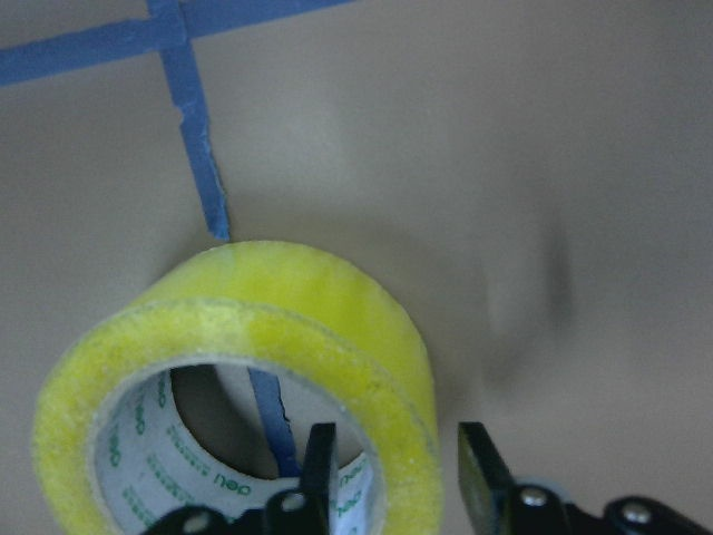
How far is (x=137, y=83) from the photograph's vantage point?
0.541ft

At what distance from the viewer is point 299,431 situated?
0.198 metres

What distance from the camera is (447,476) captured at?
0.657 feet

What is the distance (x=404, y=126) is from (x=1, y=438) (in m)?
0.205

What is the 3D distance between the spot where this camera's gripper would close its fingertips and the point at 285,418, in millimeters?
55

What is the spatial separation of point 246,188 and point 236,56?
4.1cm

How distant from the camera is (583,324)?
0.577 ft

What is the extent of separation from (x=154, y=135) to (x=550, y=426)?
17.1 cm

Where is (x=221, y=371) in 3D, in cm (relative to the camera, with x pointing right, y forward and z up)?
(-5.1, 19.3, -3.8)

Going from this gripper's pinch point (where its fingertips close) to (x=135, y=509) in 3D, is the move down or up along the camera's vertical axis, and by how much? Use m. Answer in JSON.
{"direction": "down", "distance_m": 0.020}

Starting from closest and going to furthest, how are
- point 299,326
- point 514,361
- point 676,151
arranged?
point 299,326, point 676,151, point 514,361

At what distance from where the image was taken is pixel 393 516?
5.82 inches

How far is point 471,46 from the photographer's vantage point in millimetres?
153

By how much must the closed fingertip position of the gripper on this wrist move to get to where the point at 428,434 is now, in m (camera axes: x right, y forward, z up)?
(0.007, -0.021, 0.013)

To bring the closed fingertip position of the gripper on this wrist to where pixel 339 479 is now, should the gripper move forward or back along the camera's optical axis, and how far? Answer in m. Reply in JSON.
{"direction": "forward", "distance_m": 0.037}

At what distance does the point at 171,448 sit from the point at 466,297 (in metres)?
0.121

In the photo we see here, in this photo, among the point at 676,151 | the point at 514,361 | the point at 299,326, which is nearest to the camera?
the point at 299,326

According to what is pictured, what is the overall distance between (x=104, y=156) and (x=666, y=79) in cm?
17.8

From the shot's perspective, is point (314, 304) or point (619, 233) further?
point (619, 233)

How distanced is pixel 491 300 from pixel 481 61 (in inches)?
3.00

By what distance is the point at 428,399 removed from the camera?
6.14 inches

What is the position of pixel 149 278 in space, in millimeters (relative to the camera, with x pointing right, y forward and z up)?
(-75, 185, -3)

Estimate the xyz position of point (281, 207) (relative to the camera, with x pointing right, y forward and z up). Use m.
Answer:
(-0.026, 0.173, 0.020)

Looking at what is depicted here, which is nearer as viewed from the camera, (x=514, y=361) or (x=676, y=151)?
(x=676, y=151)

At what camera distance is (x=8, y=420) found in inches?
8.27

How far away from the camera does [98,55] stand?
0.163m

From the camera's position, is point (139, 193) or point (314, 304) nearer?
point (314, 304)
